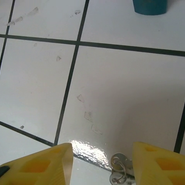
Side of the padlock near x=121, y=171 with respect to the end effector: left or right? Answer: right
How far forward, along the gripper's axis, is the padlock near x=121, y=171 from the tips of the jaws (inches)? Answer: 0.5 inches
